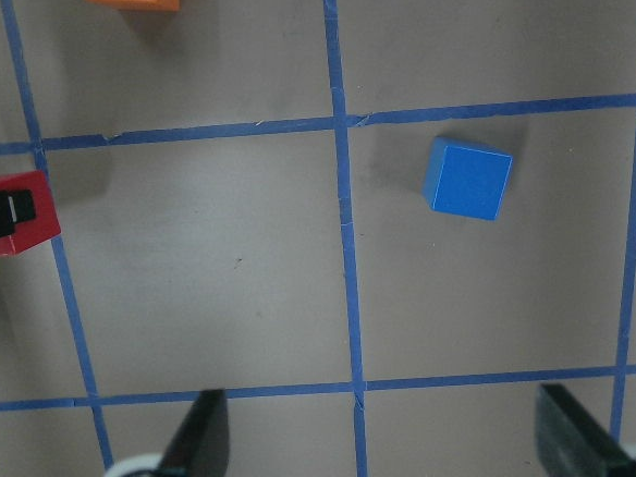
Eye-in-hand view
Assuming the lens faces north, is the red block at 37,231 east or west of the blue block at 465,182?
(A) west (B) east
A
Tapping the red block at 37,231 on its right side as the camera sees it: will that move the red block at 37,231 away from the blue block at 465,182?
(A) no (B) yes
B
